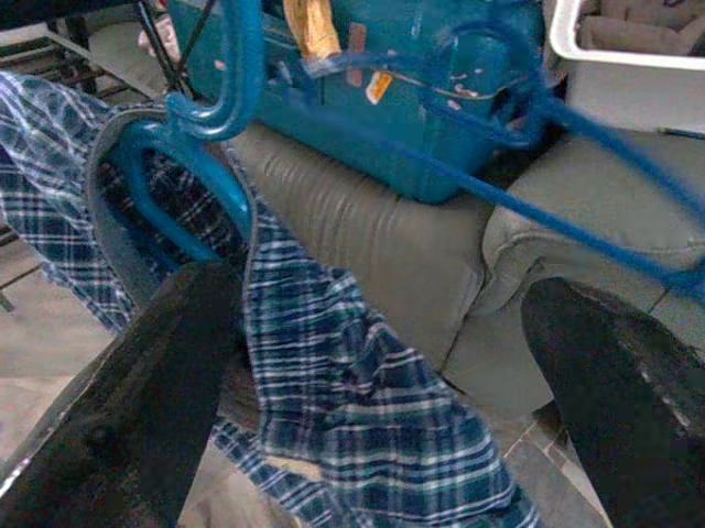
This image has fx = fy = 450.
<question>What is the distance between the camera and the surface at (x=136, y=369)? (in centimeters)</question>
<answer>6.4</answer>
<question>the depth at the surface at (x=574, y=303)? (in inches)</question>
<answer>3.3</answer>
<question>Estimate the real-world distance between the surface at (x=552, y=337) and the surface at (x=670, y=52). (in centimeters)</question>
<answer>58.9</answer>
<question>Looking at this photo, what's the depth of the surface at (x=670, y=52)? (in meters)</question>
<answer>0.509</answer>
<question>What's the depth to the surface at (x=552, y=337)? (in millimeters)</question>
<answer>91</answer>
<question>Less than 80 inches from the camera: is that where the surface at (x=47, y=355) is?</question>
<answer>yes</answer>
